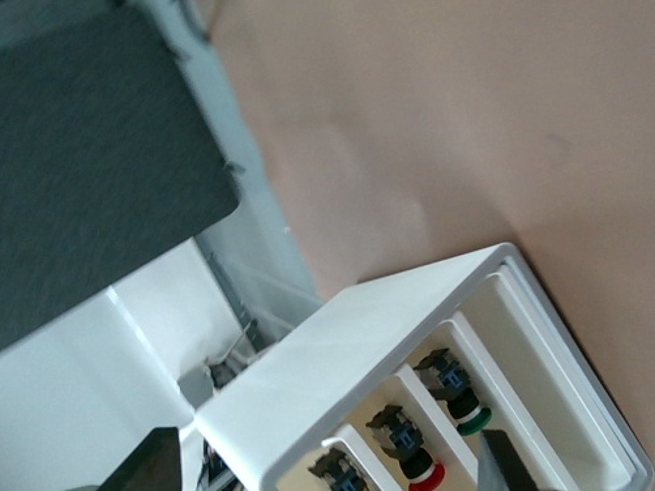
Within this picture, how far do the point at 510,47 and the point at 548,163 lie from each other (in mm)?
89

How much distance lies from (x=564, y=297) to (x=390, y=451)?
20.8 centimetres

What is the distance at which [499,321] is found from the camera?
0.454 m

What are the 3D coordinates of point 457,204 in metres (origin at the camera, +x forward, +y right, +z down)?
(0.479, 0.125, -0.039)

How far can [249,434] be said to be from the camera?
41.7 cm

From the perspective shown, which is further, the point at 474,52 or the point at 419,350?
the point at 419,350

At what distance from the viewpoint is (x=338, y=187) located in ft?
2.087

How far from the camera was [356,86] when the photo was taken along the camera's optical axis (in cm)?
50.5

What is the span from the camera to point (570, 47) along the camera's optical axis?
315mm

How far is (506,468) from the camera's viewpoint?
0.395 feet

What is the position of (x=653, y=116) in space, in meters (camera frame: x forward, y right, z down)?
(0.297, 0.199, -0.079)

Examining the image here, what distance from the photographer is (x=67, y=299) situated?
8.679 ft

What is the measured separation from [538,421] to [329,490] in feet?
0.734

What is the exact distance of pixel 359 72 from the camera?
0.489m

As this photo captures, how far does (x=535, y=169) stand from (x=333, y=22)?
23.5cm

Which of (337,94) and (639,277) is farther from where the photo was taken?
(337,94)

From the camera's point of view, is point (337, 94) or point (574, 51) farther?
point (337, 94)

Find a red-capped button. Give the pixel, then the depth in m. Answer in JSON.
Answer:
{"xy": [416, 469], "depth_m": 0.441}
